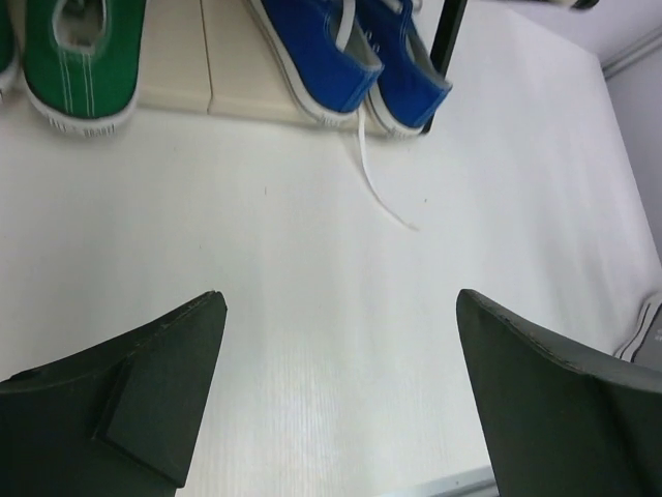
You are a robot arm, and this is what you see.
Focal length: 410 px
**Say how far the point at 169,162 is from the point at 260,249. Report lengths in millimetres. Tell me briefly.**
roughly 106 millimeters

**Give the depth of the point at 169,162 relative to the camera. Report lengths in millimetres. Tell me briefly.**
Roughly 342 millimeters.

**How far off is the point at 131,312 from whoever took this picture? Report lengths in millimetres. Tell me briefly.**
That's 297 millimeters.

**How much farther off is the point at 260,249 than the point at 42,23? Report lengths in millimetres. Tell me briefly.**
Just about 122 millimeters.

